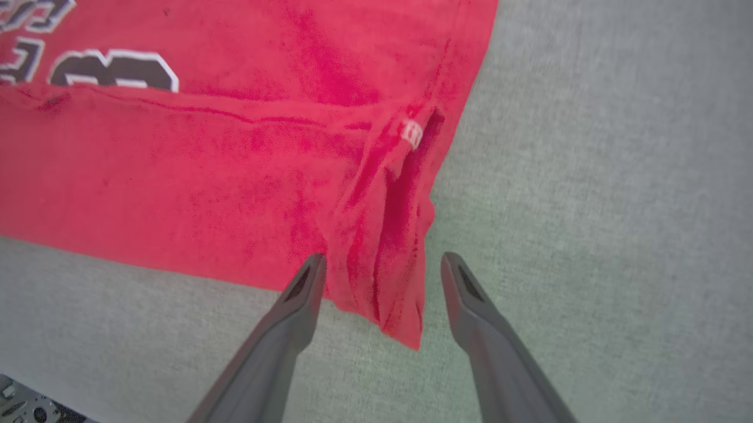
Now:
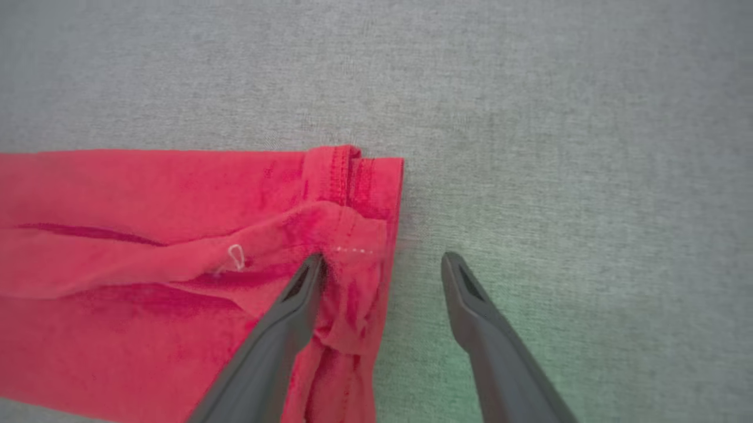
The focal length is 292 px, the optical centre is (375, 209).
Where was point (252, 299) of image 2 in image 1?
[334, 170]
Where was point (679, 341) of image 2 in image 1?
[701, 246]
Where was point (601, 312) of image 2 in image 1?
[644, 214]
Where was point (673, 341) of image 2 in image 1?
[696, 245]
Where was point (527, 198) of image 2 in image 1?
[600, 109]
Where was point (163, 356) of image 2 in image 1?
[239, 217]
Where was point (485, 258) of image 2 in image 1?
[554, 157]
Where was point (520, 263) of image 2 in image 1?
[584, 165]
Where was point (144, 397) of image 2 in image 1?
[219, 252]
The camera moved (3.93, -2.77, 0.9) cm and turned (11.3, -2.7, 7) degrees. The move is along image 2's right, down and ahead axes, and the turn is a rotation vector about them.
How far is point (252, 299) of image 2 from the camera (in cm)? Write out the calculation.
In image 1: (334, 170)
Lens distortion: small
With the camera's turn undone = (334, 170) rotated by (-11.3, 2.7, -7) degrees = (347, 232)
Shift in x = 347 − 252 = 95 px
Pixels from centre = 347 − 375 = -28 px
Depth = (focal length × move right − pixels from centre × move ahead) ÷ shift = (292 × 3.93 − (-28) × 0.9) ÷ 95 = (1147.56 − (-25.2)) ÷ 95 = 1172.76 ÷ 95 = 12.3 cm
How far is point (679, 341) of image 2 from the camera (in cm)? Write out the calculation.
In image 1: (701, 246)
Lens distortion: too large to triangulate
Depth by eye ≈ 10.3 cm
